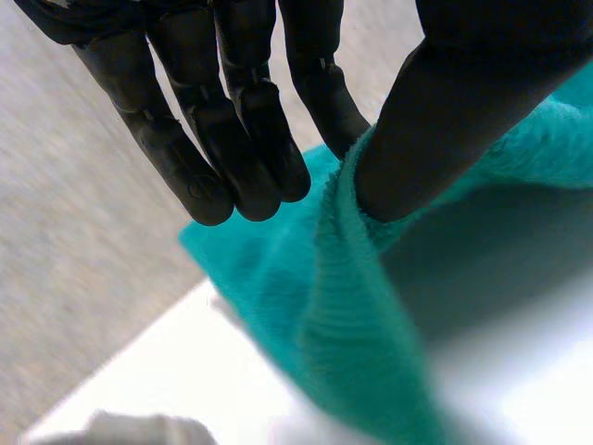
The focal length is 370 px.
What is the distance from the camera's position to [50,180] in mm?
508

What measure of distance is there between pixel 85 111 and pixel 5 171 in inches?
5.24

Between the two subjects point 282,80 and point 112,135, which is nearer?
point 112,135

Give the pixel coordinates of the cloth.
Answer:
[343,315]

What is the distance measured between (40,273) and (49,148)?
0.17 metres

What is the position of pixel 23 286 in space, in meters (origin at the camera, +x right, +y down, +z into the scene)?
(-0.370, 0.082, 0.487)

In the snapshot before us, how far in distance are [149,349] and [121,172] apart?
0.27 meters

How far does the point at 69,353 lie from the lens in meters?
0.51

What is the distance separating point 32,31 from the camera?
1.648ft

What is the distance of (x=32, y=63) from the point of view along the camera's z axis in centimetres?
50.0

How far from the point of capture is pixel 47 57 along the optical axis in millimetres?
509

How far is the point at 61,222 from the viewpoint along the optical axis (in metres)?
0.51

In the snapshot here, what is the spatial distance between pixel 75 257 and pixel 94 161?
0.14 m

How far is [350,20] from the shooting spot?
0.81 meters

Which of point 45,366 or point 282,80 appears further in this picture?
point 282,80

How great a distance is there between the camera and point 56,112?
51.4 centimetres

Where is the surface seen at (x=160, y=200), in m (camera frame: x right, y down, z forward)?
(-0.220, -0.040, 0.585)

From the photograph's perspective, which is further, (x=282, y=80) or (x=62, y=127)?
(x=282, y=80)
